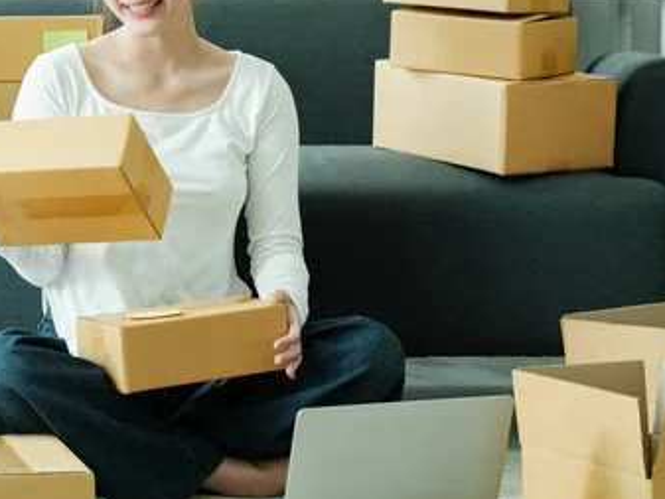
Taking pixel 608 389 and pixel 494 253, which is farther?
pixel 494 253

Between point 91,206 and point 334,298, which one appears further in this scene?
point 334,298

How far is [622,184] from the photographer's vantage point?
192 inches

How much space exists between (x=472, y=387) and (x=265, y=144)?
170 centimetres

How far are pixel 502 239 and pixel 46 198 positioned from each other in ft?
4.08

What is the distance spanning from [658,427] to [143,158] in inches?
29.7

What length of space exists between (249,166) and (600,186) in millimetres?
820

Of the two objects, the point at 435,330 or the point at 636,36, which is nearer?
the point at 435,330

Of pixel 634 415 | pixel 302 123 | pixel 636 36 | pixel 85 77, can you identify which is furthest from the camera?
pixel 636 36

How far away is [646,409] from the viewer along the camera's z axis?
150 inches

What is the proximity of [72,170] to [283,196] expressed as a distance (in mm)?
611

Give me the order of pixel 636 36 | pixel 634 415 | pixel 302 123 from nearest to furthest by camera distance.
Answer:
pixel 634 415 < pixel 302 123 < pixel 636 36

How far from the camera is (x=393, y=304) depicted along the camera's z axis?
4.84 metres

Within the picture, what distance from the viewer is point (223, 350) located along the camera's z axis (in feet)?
12.8

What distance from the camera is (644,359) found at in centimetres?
410

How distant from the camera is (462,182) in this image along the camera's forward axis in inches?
192

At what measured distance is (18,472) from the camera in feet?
11.7

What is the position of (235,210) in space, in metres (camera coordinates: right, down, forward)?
(-0.14, -0.06, 4.20)

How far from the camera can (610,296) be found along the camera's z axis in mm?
4851

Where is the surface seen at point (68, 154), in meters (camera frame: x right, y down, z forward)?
(-0.33, -0.12, 3.71)

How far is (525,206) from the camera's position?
4.82 meters

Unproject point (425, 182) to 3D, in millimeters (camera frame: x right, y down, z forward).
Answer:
(151, -109, 4863)

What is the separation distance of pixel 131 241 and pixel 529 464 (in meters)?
0.61
